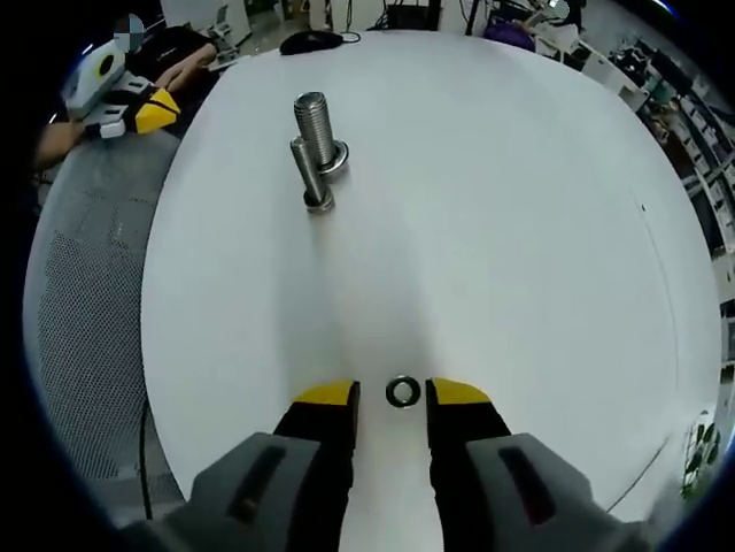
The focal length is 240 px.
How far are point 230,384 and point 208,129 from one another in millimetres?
288

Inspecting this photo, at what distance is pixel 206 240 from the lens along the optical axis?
15.4 centimetres

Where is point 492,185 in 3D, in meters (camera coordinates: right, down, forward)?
(0.086, -0.068, 0.168)

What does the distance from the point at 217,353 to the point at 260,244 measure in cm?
8.2

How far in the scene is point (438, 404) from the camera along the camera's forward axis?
8.4 cm

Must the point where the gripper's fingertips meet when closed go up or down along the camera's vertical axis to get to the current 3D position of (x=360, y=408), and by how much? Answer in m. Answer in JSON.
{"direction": "down", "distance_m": 0.022}

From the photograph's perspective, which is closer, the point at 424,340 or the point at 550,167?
the point at 424,340

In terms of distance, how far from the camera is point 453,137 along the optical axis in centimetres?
18.5

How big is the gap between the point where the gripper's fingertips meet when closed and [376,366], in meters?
0.01

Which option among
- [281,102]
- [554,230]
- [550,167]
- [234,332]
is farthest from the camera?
[281,102]

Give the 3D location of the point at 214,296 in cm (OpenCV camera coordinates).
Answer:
(-11.8, 1.6, 14.0)

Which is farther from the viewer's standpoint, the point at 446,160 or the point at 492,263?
the point at 446,160

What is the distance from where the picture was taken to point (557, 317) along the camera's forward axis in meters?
0.14

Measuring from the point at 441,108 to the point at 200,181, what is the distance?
0.25 m

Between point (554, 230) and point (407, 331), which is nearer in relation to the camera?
point (407, 331)

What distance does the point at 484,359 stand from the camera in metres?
0.13

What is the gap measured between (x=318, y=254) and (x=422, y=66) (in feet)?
0.98

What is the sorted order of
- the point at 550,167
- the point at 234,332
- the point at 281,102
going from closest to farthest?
the point at 234,332 < the point at 550,167 < the point at 281,102

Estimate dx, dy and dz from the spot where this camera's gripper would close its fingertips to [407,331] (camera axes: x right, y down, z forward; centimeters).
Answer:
(0.3, -2.2, 0.8)

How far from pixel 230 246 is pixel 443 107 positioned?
0.23 metres

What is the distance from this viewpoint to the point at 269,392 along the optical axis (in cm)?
12.3

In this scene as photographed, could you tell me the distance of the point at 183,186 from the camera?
0.17 metres

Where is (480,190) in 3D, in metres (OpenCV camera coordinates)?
(0.075, -0.063, 0.167)

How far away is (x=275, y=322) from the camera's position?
0.14m

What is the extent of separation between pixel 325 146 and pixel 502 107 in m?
0.22

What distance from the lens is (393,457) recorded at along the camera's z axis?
0.11m

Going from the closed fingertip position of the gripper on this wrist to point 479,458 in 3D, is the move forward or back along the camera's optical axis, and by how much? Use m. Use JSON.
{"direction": "back", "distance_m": 0.082}
